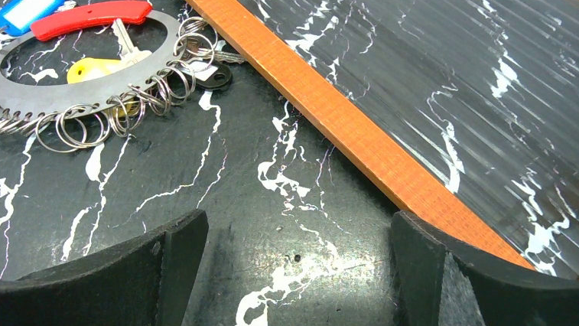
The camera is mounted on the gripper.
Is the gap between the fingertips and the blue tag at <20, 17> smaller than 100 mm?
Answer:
No
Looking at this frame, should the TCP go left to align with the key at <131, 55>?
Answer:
Yes
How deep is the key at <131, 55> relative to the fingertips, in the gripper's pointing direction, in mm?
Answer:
108
